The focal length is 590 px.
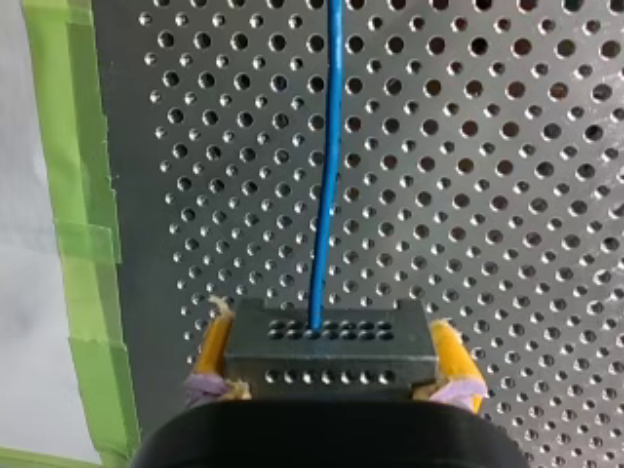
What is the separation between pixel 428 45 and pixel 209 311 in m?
0.212

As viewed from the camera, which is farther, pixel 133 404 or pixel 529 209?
pixel 133 404

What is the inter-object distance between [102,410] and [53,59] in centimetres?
25.7

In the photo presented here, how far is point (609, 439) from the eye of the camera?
0.369m

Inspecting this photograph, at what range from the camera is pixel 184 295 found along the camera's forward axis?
384mm

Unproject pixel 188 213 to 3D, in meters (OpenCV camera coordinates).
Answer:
(-0.076, -0.012, 0.361)

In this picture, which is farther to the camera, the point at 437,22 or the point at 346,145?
the point at 346,145

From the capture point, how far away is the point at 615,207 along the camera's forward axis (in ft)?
1.023

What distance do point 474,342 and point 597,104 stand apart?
0.501 ft

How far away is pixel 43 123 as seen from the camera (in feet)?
1.151

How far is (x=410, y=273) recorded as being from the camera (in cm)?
34.6

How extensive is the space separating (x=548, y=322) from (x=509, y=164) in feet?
0.329

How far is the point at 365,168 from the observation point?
1.062ft

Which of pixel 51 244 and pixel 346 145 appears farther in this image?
pixel 51 244

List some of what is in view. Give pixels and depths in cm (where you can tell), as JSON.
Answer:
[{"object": "perforated table", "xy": [541, 195], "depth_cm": 31.1}, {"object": "black connector", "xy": [328, 377]}, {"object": "green tape", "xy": [86, 242], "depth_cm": 38.1}]

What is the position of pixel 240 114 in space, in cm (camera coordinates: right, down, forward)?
(-3.9, -6.6, 32.4)

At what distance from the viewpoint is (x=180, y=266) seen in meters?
0.375

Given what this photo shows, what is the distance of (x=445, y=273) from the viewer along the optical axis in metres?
0.341
